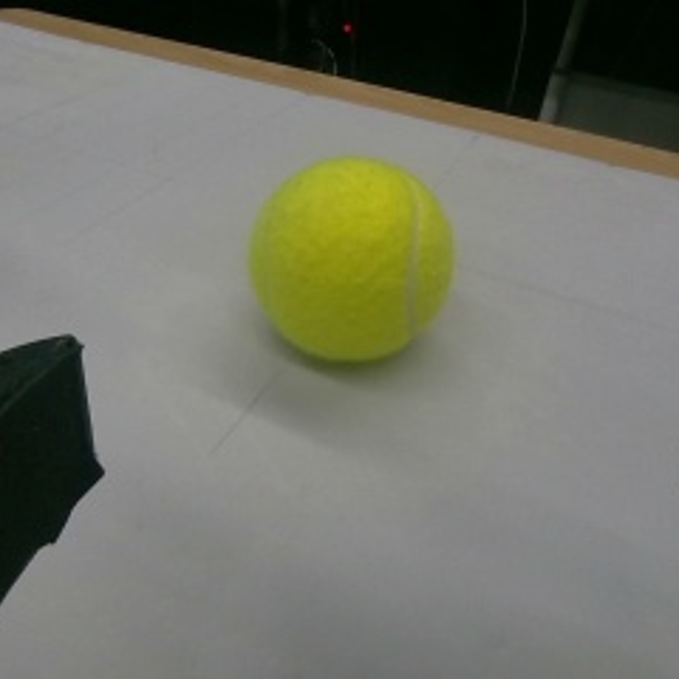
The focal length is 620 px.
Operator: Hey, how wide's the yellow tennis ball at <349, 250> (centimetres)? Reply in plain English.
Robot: Measured across, the yellow tennis ball at <349, 250> comes to 6.4cm.
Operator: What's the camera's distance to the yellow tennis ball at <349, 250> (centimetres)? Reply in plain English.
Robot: The estimated depth of the yellow tennis ball at <349, 250> from the camera is 17.4cm.
